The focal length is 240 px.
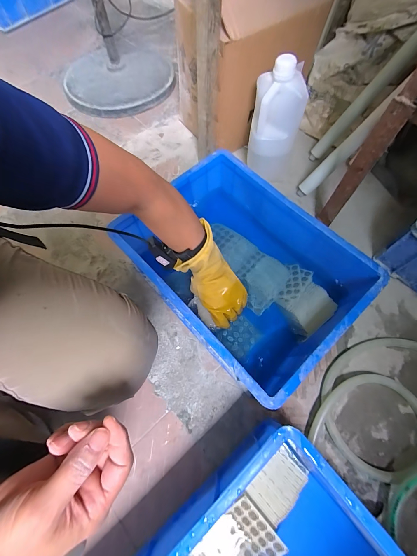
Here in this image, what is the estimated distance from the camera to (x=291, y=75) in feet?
1.755

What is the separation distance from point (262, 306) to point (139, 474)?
42.9cm

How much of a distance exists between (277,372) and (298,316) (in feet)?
0.441

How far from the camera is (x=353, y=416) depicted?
52.4cm

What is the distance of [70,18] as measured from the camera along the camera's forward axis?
1362 millimetres

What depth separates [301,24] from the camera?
0.613 meters

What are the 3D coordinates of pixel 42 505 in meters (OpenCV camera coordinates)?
(-0.107, 0.147, 0.158)

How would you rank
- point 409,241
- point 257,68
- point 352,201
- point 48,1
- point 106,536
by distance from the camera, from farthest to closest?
1. point 48,1
2. point 352,201
3. point 257,68
4. point 409,241
5. point 106,536

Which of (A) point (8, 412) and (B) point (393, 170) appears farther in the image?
(B) point (393, 170)

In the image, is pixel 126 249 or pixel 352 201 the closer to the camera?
pixel 126 249

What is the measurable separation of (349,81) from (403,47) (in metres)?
0.165

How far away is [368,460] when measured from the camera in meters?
0.484

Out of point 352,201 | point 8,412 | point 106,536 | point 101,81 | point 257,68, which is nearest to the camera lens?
point 8,412

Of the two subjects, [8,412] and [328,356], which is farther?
[328,356]

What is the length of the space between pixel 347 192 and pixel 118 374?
62.2 cm

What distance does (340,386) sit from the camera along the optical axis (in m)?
0.527

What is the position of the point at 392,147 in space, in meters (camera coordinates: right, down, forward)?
(0.552, -0.392, 0.736)

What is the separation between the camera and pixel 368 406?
530 mm

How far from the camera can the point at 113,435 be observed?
19.5 cm

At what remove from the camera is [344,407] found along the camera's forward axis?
531 mm

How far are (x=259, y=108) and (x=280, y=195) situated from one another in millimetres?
235

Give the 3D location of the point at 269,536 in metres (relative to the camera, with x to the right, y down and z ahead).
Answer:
(0.102, 0.431, 0.407)

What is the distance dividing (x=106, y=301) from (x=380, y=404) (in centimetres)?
59.8
